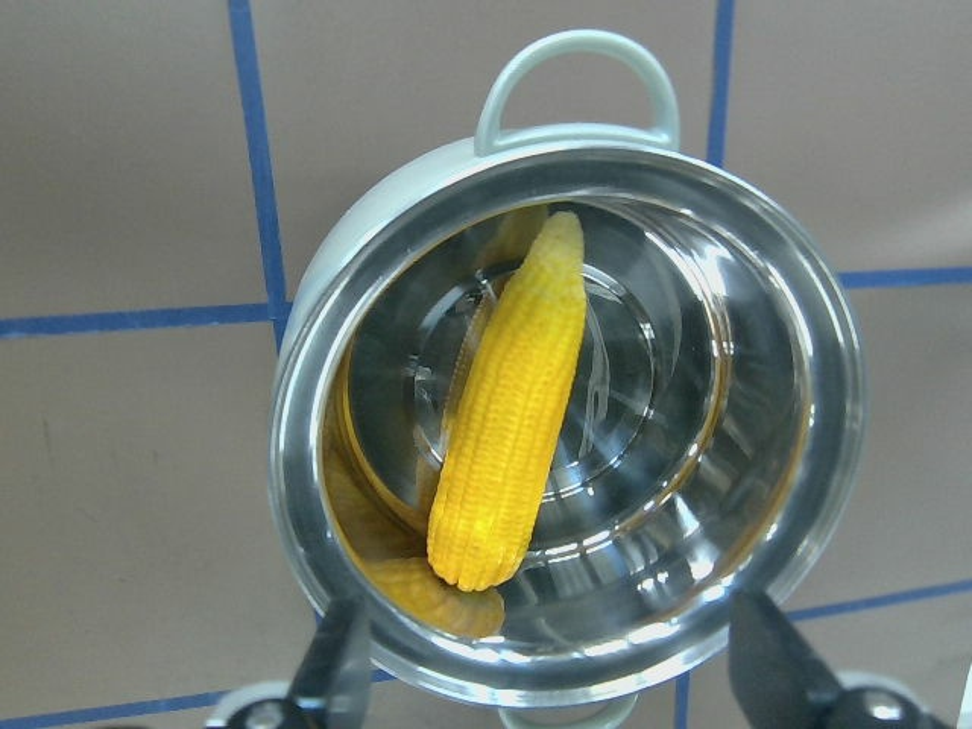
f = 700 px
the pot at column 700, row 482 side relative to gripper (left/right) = right
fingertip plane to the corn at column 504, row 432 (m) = 0.146
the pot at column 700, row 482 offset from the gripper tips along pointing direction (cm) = 18.1
